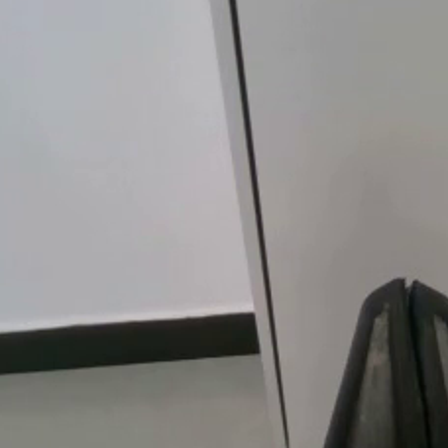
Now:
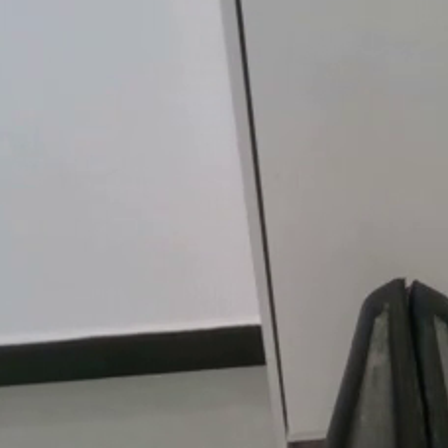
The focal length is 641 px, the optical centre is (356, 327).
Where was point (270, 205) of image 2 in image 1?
[263, 218]
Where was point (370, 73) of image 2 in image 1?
[391, 60]
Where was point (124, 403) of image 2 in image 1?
[109, 397]
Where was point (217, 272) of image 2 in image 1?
[208, 257]
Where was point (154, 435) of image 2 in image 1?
[141, 434]
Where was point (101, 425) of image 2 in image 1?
[83, 422]
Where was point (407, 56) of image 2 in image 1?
[440, 38]
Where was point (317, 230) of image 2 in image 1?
[321, 246]
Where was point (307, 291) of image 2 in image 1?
[308, 312]
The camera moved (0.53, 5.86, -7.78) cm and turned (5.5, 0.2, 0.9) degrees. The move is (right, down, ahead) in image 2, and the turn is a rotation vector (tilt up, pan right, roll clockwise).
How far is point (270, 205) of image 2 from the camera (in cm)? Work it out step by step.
Match in image 1: (263, 218)
Lens distortion: small
Without the rotation = (263, 218) rotated by (-5.5, -0.2, -0.9) degrees = (261, 282)
Parallax in y = 282 − 205 = 77 px
Pixels from centre = 282 − 327 = -45 px
Depth = (focal length × move down − pixels from centre × move ahead) ÷ parallax = (641 × 5.86 − (-45) × (-7.78)) ÷ 77 = (3756.26 − 350.1) ÷ 77 = 3406.16 ÷ 77 = 44.2 cm
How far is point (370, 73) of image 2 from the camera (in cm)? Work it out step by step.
Match in image 1: (391, 60)
Lens distortion: small
Without the rotation = (391, 60) rotated by (-5.5, -0.2, -0.9) degrees = (384, 129)
Parallax in y = 129 − 73 = 56 px
Pixels from centre = 129 − 327 = -198 px
Depth = (focal length × move down − pixels from centre × move ahead) ÷ parallax = (641 × 5.86 − (-198) × (-7.78)) ÷ 56 = (3756.26 − 1540.44) ÷ 56 = 2215.82 ÷ 56 = 39.6 cm
